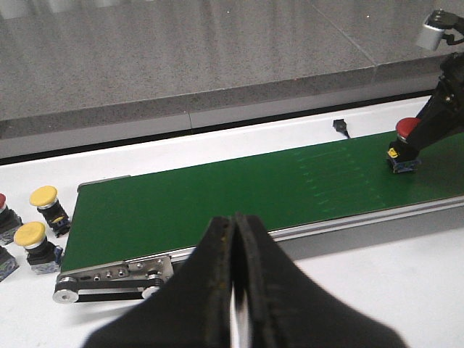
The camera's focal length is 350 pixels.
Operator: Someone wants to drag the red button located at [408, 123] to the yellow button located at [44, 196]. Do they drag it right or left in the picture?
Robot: left
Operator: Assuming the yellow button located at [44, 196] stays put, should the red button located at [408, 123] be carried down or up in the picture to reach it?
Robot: down
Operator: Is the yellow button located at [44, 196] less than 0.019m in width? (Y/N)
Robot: N.
